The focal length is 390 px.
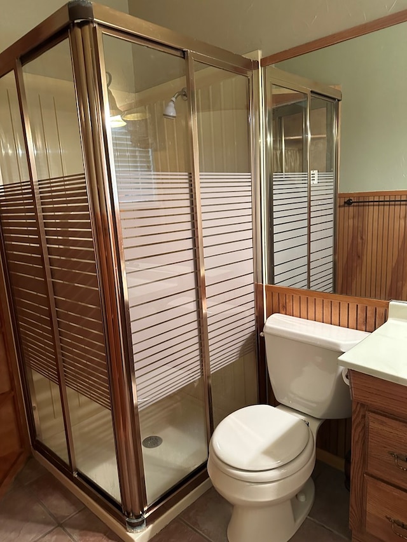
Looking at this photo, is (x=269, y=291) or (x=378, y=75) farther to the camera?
(x=269, y=291)

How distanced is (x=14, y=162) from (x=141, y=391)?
3.86 feet

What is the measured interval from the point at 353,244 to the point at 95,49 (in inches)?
50.2

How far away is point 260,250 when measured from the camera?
6.81 ft

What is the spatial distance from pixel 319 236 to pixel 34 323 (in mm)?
1452

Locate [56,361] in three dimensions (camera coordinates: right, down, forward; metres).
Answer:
(-0.70, 0.43, 1.87)

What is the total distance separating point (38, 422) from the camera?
2.21 m

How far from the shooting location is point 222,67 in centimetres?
176

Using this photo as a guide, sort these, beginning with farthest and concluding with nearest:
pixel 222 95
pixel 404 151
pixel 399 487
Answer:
1. pixel 222 95
2. pixel 404 151
3. pixel 399 487

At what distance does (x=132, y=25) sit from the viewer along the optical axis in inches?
54.1

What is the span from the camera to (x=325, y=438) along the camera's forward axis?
208 cm

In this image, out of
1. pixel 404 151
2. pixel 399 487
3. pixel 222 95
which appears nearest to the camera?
pixel 399 487

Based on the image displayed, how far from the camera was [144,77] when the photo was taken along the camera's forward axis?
1.60 meters

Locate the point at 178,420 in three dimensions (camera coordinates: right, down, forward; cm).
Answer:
(-12, 73, 192)

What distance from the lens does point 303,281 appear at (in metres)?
1.95

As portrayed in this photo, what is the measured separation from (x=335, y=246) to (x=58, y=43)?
138 cm

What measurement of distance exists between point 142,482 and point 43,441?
2.78 feet

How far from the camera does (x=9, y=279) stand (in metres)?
2.03

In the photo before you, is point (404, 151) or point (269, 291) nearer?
point (404, 151)

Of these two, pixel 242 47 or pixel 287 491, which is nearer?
pixel 287 491

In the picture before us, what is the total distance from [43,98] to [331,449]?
214cm

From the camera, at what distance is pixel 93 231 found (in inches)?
56.9

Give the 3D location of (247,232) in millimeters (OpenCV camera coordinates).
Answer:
(220, -196, 1991)
